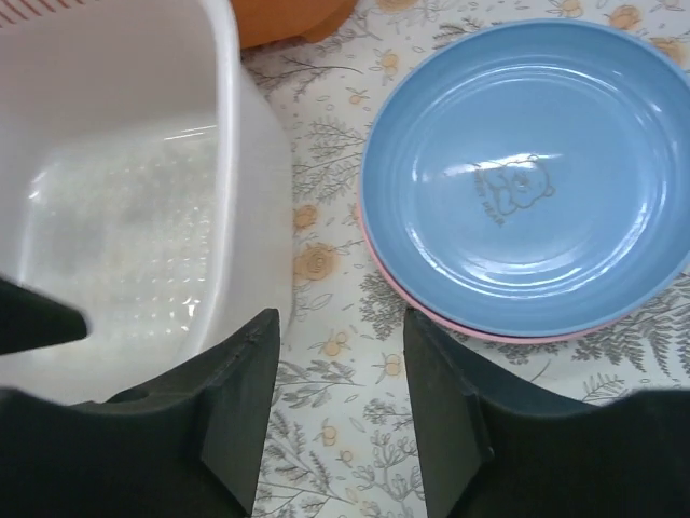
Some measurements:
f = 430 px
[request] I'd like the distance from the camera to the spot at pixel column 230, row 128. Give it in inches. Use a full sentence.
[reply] The spot at pixel column 230, row 128 appears at a camera distance of 8.1 in.
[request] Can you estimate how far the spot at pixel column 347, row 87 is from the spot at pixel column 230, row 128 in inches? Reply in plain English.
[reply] Straight-line distance, the spot at pixel column 230, row 128 to the spot at pixel column 347, row 87: 7.0 in.
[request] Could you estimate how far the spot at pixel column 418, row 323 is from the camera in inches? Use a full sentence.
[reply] The camera's distance to the spot at pixel column 418, row 323 comes out to 4.9 in.
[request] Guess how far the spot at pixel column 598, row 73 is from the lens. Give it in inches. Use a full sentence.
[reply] Measured from the camera, the spot at pixel column 598, row 73 is 10.3 in away.
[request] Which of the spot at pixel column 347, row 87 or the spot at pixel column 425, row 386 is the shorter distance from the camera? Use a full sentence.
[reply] For the spot at pixel column 347, row 87 versus the spot at pixel column 425, row 386, closer to the camera is the spot at pixel column 425, row 386.
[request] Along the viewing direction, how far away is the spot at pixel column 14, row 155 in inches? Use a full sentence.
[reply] From the lens, the spot at pixel column 14, row 155 is about 15.8 in away.
